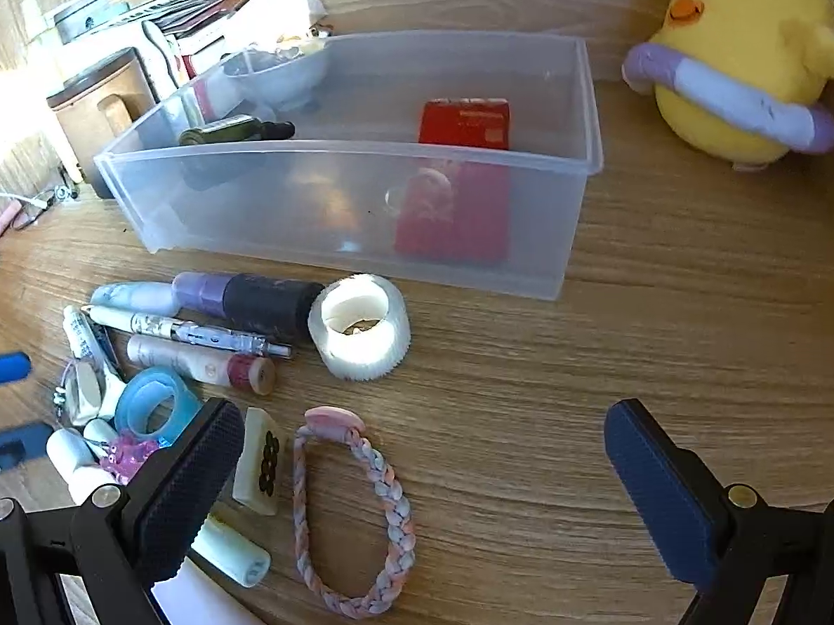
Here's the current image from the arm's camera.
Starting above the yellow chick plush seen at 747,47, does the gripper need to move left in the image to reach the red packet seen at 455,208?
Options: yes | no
yes
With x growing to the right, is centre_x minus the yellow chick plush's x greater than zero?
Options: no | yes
no
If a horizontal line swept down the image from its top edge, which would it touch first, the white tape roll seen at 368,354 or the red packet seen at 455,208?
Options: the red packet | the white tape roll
the red packet
